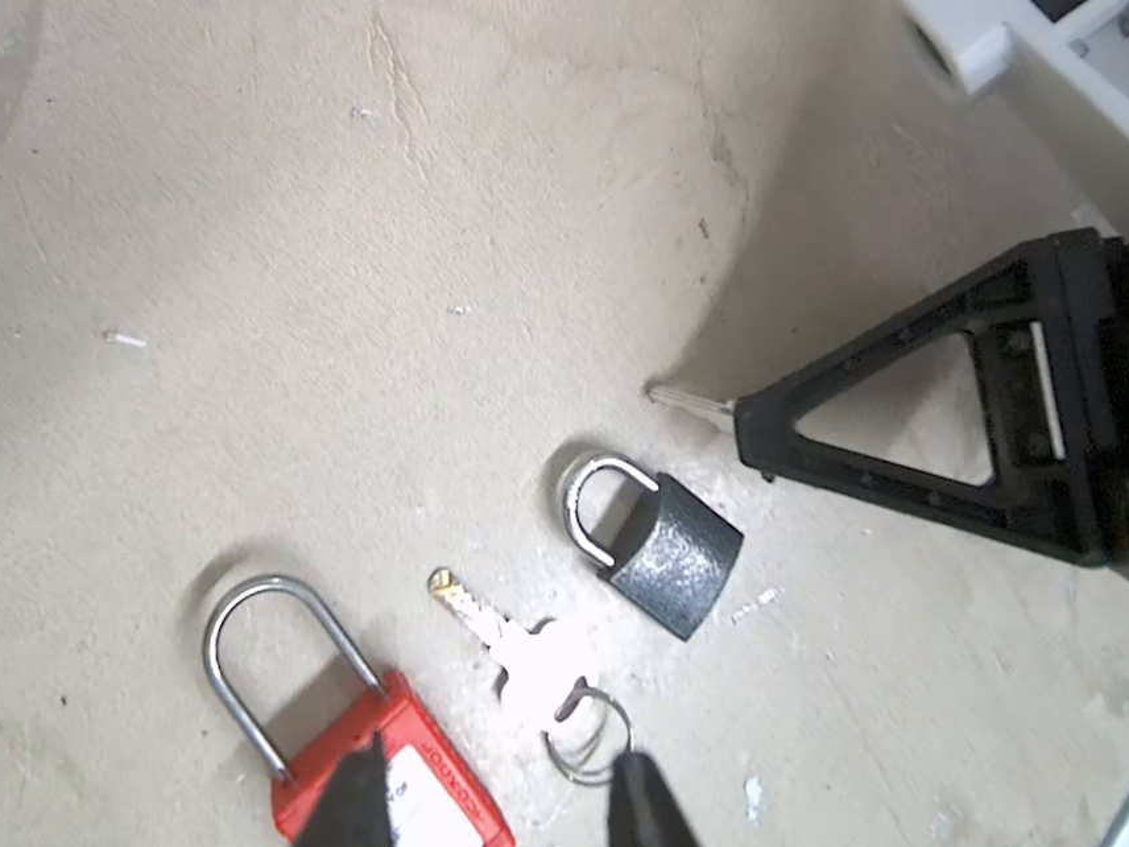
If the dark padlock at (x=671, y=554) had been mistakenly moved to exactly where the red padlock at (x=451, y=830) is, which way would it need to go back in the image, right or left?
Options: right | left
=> right
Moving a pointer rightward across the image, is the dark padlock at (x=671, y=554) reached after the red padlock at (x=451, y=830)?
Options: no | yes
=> yes
